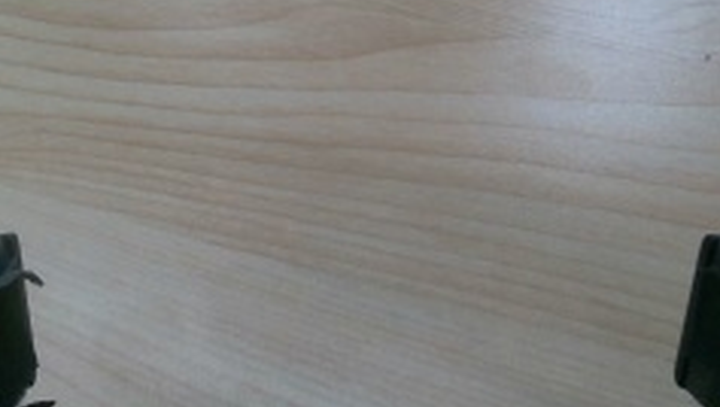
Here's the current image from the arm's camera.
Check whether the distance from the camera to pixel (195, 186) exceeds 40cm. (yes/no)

no

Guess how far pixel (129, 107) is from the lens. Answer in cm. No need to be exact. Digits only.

16

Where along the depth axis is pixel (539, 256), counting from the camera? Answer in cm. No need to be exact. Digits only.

13

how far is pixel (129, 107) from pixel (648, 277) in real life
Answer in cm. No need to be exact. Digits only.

12

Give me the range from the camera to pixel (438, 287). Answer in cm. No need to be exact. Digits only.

13

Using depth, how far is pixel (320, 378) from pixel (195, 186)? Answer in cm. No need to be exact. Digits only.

5

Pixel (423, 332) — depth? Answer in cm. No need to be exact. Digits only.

12

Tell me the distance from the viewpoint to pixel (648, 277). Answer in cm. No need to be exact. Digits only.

13

